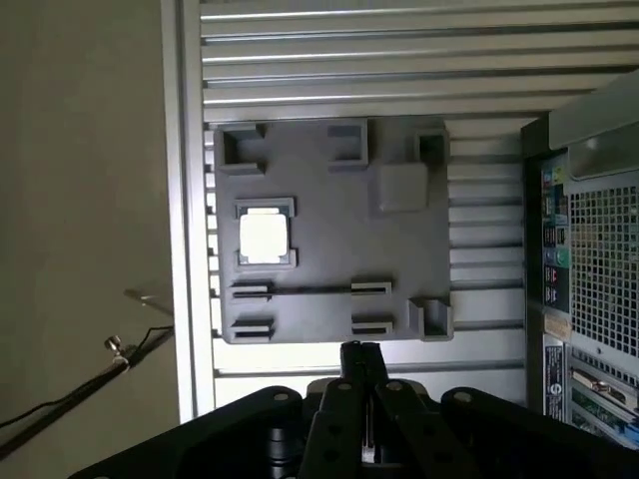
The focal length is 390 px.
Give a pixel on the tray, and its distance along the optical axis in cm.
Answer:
(329, 220), 36.5 cm

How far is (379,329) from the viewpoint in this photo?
352 mm

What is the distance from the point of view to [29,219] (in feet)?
3.977

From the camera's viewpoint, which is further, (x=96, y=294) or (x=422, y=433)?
(x=96, y=294)

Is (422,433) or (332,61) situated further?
(332,61)

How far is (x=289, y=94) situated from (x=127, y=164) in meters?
1.009

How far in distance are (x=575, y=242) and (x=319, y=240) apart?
0.691 ft

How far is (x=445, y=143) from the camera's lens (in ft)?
1.068

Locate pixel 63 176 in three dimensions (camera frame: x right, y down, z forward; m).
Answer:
(-0.792, -0.210, 1.206)

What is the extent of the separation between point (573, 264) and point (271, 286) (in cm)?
25.5

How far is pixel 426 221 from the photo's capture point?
36.6cm

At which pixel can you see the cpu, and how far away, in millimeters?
(265, 238), 352 millimeters

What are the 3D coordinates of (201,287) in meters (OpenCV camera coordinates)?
(-0.113, 0.042, 0.376)

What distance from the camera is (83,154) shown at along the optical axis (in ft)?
3.947

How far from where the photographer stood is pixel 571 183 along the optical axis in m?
0.308

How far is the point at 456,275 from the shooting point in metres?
0.374

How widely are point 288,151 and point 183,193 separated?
10.8cm

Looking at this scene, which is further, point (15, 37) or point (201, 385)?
point (15, 37)

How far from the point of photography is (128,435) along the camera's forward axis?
1221 millimetres
